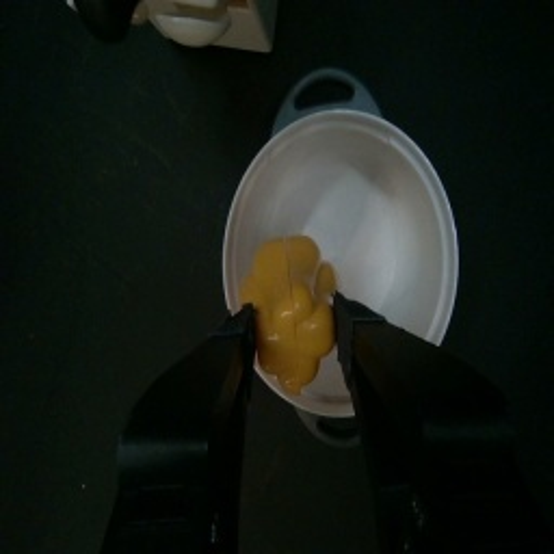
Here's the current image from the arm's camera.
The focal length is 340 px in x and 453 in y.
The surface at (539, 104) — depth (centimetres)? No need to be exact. 18 cm
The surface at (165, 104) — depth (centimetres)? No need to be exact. 21 cm
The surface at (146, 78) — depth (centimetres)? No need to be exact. 21 cm
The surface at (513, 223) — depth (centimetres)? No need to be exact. 18 cm
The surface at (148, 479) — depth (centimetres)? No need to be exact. 7 cm
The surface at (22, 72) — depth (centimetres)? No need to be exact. 22 cm
